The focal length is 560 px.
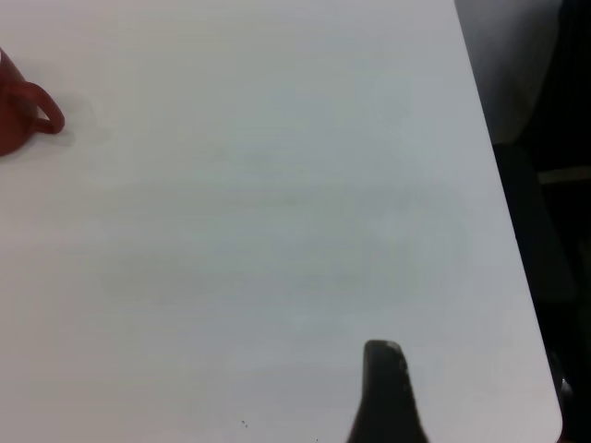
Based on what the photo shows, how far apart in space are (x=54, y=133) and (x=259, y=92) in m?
0.214

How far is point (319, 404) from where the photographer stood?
45.7 cm

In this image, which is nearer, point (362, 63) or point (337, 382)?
point (337, 382)

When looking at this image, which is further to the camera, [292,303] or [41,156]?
[41,156]

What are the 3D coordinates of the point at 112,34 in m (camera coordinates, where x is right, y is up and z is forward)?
(-0.205, 0.221, 0.652)

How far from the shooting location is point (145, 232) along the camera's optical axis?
0.529 m

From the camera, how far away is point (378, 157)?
57.8 centimetres

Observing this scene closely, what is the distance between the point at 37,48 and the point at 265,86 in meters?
0.262

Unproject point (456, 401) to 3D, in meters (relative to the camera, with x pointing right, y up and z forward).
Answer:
(0.135, -0.143, 0.461)

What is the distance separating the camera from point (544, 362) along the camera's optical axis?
479mm

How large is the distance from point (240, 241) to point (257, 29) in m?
0.281

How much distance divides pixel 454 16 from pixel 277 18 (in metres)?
0.213

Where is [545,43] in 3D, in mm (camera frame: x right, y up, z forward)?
(492, 353, 1096)

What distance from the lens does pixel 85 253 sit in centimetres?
51.7

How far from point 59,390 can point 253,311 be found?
0.168 metres

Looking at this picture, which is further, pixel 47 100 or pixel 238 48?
pixel 238 48

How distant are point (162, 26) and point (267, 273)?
13.38 inches

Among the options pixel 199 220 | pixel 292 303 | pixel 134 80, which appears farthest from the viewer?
pixel 134 80

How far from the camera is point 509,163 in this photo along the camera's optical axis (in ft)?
2.715

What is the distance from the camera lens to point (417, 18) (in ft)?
2.220

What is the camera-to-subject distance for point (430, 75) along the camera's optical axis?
24.92 inches

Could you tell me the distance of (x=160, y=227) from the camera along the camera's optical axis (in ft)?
1.744

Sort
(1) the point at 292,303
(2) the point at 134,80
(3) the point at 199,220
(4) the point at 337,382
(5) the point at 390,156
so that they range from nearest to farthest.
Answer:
1. (4) the point at 337,382
2. (1) the point at 292,303
3. (3) the point at 199,220
4. (5) the point at 390,156
5. (2) the point at 134,80
